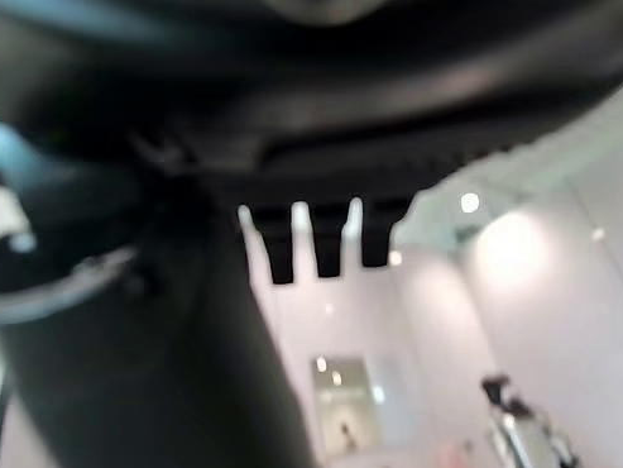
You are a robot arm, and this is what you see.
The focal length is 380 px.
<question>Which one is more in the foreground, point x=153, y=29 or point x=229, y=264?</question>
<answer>point x=153, y=29</answer>
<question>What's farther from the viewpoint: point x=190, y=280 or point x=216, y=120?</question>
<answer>point x=190, y=280</answer>
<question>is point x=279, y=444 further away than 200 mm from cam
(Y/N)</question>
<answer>N</answer>
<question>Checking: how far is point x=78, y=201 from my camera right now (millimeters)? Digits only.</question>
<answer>80</answer>
